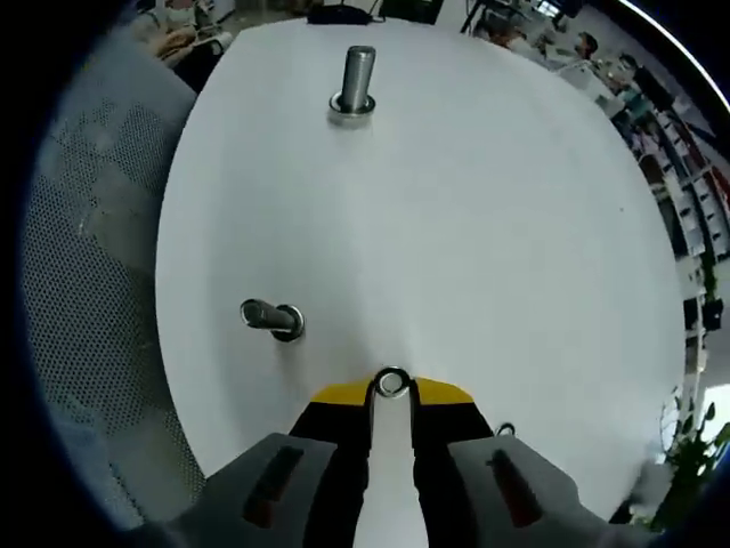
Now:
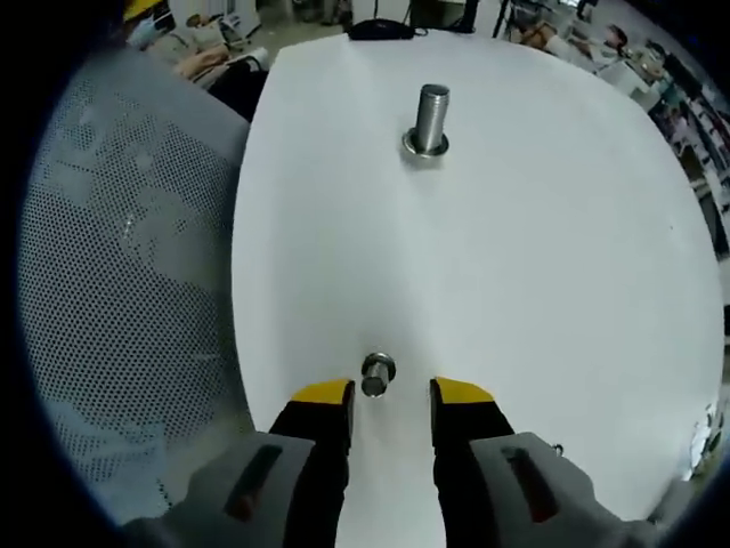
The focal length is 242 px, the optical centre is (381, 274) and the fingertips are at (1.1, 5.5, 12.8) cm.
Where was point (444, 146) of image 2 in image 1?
[370, 106]
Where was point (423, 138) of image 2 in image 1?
[349, 96]
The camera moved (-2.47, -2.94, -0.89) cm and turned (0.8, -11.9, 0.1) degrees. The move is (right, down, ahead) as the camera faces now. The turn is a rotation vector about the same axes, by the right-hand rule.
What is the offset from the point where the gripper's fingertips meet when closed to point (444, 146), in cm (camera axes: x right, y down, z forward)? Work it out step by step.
In image 1: (370, 106)
Lens distortion: too large to triangulate
Estimated depth ~ 16.5 cm
Right of the camera ~ 4.9 cm
Down from the camera ~ -9.9 cm
From the fingertips = (right, down, depth) - fingertips = (4.9, -9.9, 16.5) - (1.1, 5.5, 12.8) = (3.8, -15.4, 3.7) cm
Between the fingers? no
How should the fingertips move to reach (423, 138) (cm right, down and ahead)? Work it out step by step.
In image 1: (349, 96)
Lens distortion: too large to triangulate
Estimated depth ~ 15.6 cm
Right of the camera ~ 3.1 cm
Down from the camera ~ -10.0 cm
From the fingertips = (right, down, depth) - fingertips = (3.1, -10.0, 15.6) - (1.1, 5.5, 12.8) = (2.0, -15.5, 2.8) cm
Between the fingers? no
